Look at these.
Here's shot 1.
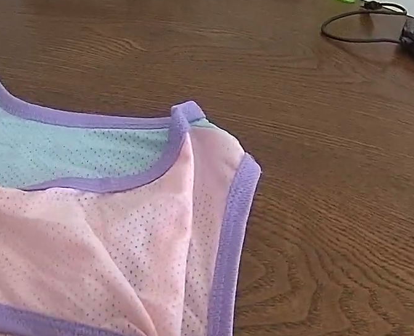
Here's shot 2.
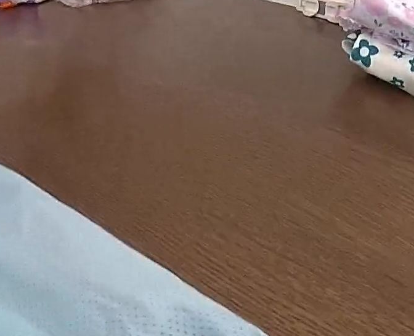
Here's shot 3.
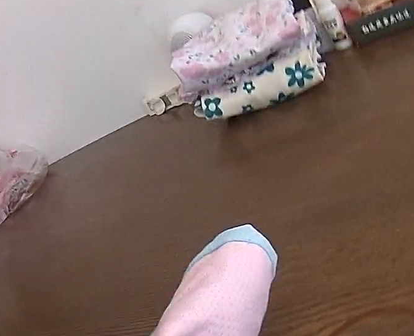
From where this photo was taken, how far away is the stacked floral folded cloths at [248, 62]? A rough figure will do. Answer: 52 centimetres
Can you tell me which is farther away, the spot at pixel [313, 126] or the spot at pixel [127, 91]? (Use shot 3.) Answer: the spot at pixel [127, 91]
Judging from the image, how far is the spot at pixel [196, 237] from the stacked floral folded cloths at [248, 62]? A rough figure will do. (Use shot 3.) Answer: 23 centimetres
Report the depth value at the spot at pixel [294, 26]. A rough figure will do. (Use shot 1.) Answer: 41 centimetres
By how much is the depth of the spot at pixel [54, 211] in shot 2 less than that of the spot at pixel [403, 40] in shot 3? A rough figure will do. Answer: 28 centimetres
